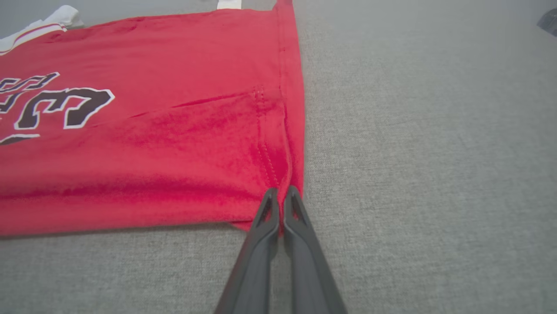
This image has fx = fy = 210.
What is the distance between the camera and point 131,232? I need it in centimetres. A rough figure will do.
It's about 10 cm away.
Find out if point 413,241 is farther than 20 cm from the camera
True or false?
false
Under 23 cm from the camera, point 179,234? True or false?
true
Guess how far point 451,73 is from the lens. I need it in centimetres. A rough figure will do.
About 15 cm.
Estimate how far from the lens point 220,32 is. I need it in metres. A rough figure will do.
Close to 0.19 m.
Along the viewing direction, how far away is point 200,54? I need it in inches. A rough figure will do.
I'd say 7 in.
